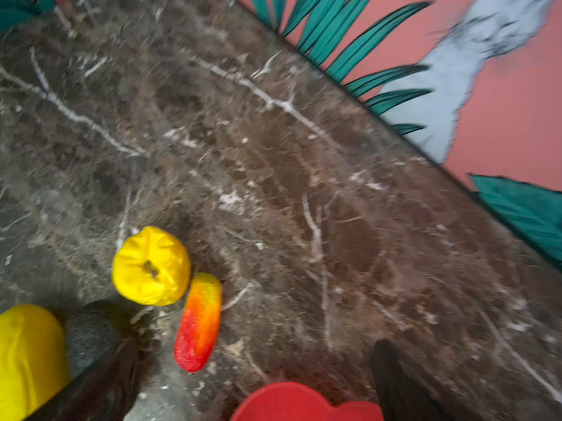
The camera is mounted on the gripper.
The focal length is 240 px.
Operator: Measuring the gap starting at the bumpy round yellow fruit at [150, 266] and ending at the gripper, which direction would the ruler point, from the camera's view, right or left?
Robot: right
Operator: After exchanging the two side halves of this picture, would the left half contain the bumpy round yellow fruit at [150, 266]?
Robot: no
